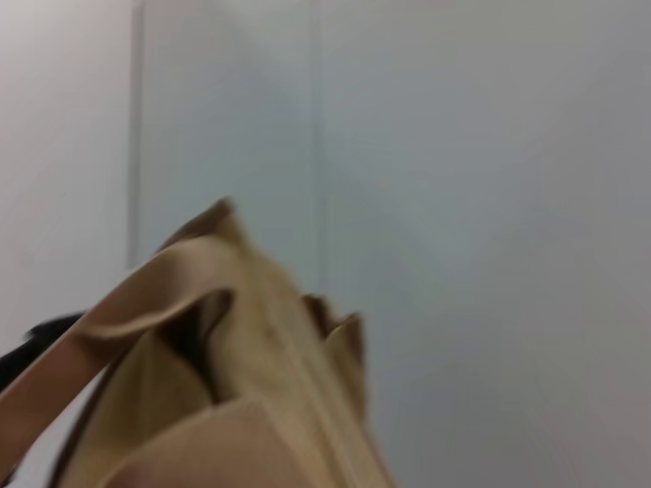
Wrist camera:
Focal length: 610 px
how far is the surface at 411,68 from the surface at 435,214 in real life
12.6 cm
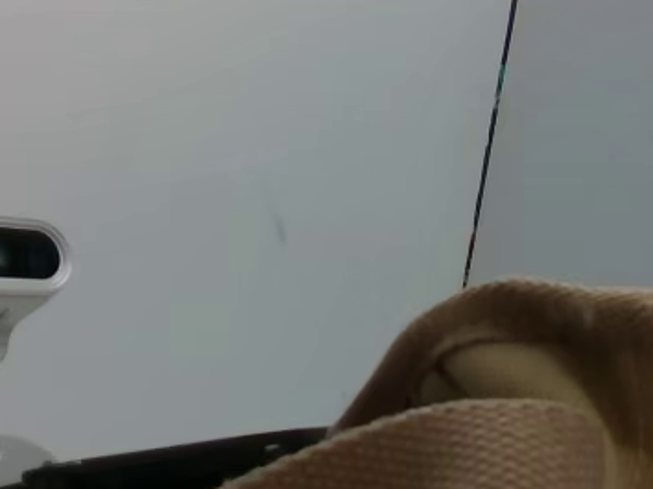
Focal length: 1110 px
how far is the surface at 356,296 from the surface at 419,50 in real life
20.6 cm
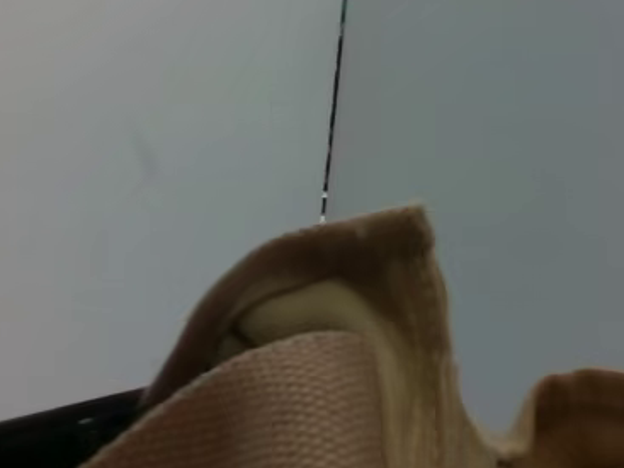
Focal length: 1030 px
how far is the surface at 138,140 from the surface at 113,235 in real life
8.0 cm
